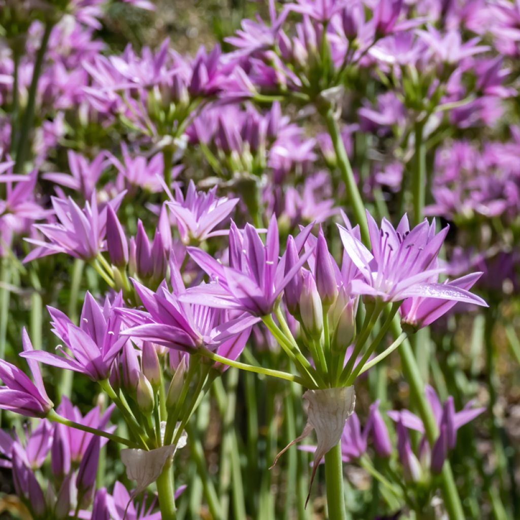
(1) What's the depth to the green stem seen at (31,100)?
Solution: 15.3 in
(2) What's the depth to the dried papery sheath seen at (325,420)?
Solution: 7.9 in
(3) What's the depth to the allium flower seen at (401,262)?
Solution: 8.1 in
